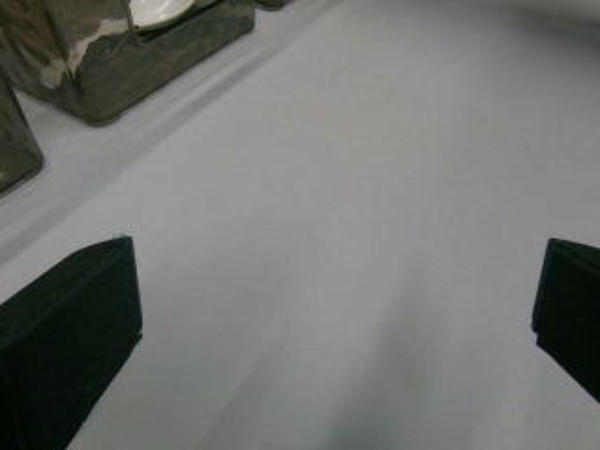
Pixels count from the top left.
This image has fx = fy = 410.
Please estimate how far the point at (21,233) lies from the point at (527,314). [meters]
0.207 meters
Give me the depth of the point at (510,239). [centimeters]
18.4 centimeters
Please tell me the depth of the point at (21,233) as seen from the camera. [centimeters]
16.6 centimeters
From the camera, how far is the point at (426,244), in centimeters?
17.8 centimeters
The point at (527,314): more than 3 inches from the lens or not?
yep
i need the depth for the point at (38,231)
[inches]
6.6 inches
